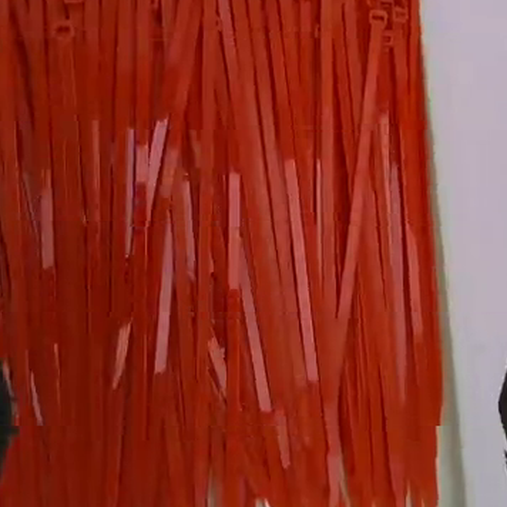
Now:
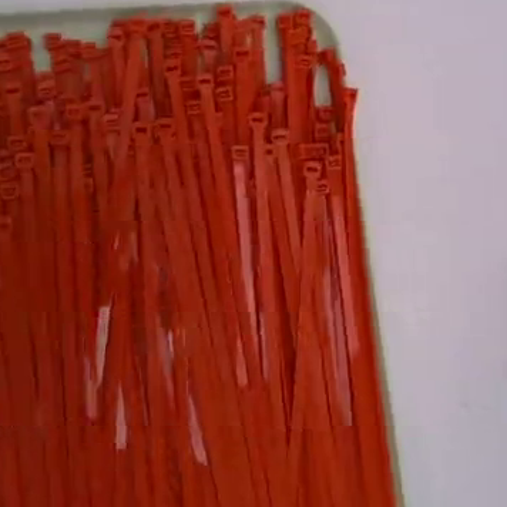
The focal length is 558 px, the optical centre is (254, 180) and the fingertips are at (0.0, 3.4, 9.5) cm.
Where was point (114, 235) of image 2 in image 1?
[176, 56]
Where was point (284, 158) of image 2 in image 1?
[350, 5]
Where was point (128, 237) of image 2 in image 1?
[190, 62]
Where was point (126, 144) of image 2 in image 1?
out of view
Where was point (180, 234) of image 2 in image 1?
[242, 63]
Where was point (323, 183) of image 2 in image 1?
[388, 34]
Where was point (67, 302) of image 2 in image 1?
[122, 117]
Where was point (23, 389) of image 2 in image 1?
[70, 205]
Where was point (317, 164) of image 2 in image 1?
[383, 13]
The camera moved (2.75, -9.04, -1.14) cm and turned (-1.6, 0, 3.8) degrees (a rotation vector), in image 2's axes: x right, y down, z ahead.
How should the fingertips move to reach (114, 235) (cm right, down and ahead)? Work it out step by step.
Match in image 1: (176, 56)
Lens distortion: small
Without the rotation = (176, 56) rotated by (1.6, 0, -3.8) degrees = (167, 45)
Parallax in y = 45 − 235 = -190 px
Pixels from centre = 45 − 180 = -135 px
Depth = (focal length × move down − pixels from centre × move ahead) ÷ parallax = (558 × (-9.04) − (-135) × (-1.14)) ÷ (-190) = (-5044.32 − 153.9) ÷ (-190) = -5198.22 ÷ (-190) = 27.4 cm
Right of the camera = (x − centre x) × depth ÷ focal length = (114 − 254) × 27.4 ÷ 558 = -6.9 cm
Down from the camera = (y − centre y) × depth ÷ focal length = (235 − 180) × 27.4 ÷ 558 = 2.7 cm
From the fingertips = (right, down, depth) − fingertips = (-6.9, 2.7, 27.4) − (0.0, 3.4, 9.5) = (-6.9, -0.7, 17.9) cm
Would closing now pinch that exact spot? no
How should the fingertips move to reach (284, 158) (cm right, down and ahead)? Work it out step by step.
Match in image 1: (350, 5)
Lens distortion: small
Without the rotation = (350, 5) rotated by (1.6, 0, -3.8) degrees = (338, -18)
Parallax in y = -18 − 158 = -176 px
Pixels from centre = -18 − 180 = -198 px
Depth = (focal length × move down − pixels from centre × move ahead) ÷ parallax = (558 × (-9.04) − (-198) × (-1.14)) ÷ (-176) = (-5044.32 − 225.72) ÷ (-176) = -5270.04 ÷ (-176) = 29.9 cm
Right of the camera = (x − centre x) × depth ÷ focal length = (284 − 254) × 29.9 ÷ 558 = 1.6 cm
Down from the camera = (y − centre y) × depth ÷ focal length = (158 − 180) × 29.9 ÷ 558 = -1.2 cm
From the fingertips = (right, down, depth) − fingertips = (1.6, -1.2, 29.9) − (0.0, 3.4, 9.5) = (1.6, -4.6, 20.4) cm
Would closing now pinch that exact spot? no
